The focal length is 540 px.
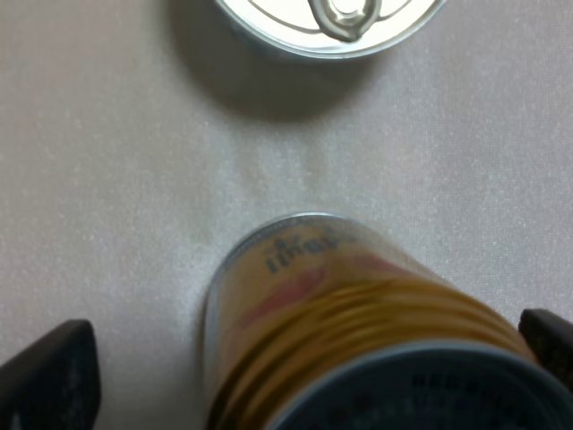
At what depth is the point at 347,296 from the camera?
0.311 ft

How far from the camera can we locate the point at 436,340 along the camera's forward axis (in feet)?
0.265

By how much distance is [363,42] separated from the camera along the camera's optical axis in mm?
121

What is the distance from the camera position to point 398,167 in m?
0.164

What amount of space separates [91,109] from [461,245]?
116 millimetres

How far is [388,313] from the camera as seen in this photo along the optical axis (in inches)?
3.43

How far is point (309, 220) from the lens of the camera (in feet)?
0.523

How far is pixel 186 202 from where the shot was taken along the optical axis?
0.157 metres

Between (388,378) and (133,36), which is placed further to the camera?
(133,36)

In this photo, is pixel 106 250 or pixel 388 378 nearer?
pixel 388 378

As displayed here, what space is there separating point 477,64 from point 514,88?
14 mm

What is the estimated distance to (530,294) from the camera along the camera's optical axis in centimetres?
17.7

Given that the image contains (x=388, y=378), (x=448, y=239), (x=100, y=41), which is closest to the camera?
(x=388, y=378)

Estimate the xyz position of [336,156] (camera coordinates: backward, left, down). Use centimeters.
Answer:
(-16.0, -1.4, -1.7)

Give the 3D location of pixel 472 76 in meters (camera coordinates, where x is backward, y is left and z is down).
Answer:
(-0.162, -0.054, -0.041)

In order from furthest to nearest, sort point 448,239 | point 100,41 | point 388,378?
point 448,239, point 100,41, point 388,378

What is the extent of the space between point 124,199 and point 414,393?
10.2cm

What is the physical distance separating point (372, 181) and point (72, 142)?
8.6cm

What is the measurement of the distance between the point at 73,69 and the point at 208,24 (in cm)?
3.8

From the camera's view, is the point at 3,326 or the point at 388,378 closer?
the point at 388,378

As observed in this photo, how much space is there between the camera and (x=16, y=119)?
0.481 ft

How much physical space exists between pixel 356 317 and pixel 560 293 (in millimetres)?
119

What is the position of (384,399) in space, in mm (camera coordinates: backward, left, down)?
(-81, -14, 27)
